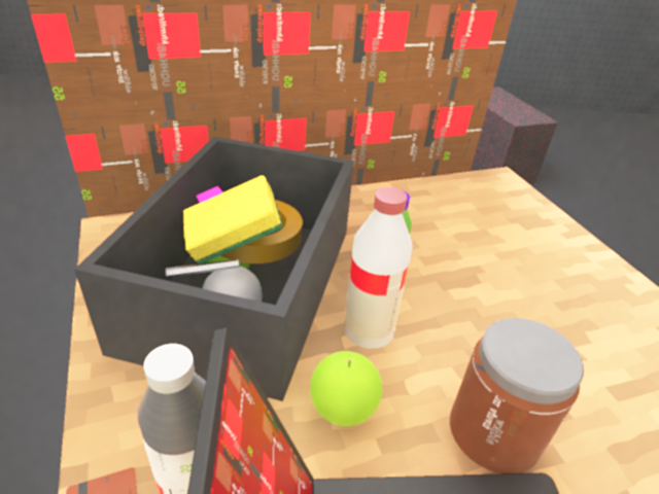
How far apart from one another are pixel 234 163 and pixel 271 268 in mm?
160

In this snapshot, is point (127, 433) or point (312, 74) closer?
point (127, 433)

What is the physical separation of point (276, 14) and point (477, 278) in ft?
1.604

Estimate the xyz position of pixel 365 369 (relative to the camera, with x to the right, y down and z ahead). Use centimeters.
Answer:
(3.3, 11.3, 44.8)

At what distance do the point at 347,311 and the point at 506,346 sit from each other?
187mm

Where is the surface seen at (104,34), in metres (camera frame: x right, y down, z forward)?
(-0.313, -0.296, 0.679)

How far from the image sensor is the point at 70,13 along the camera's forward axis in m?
0.652

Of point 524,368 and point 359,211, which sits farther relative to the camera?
point 359,211

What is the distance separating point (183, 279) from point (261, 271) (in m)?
0.097

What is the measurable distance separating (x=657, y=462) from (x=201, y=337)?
1.463ft

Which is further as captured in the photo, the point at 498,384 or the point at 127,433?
the point at 127,433

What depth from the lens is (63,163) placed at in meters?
2.516

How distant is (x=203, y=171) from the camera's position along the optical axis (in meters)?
0.641

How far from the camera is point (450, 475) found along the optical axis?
16.75 inches

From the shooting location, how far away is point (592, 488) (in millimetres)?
437

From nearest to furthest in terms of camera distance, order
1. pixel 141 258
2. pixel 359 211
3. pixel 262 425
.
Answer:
pixel 262 425, pixel 141 258, pixel 359 211

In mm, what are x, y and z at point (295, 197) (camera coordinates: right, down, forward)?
(-49, -71, 691)

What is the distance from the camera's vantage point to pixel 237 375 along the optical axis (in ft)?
0.969

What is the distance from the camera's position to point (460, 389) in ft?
1.466

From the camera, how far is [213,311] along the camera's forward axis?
431 mm

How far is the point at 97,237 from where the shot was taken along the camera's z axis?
0.675 meters

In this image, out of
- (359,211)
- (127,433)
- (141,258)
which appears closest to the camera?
(127,433)

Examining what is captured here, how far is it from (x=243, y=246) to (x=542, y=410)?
0.330 metres
